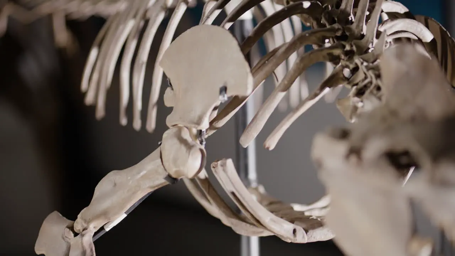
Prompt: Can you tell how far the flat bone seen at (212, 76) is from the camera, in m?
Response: Approximately 1.48m.

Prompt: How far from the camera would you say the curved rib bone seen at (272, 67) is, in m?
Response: Approximately 1.53m.

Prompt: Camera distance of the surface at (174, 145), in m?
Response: Approximately 1.52m.

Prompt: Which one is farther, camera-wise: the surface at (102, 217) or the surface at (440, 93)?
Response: The surface at (102, 217).

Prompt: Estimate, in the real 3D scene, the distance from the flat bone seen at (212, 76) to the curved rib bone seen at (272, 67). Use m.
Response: Approximately 0.14m.

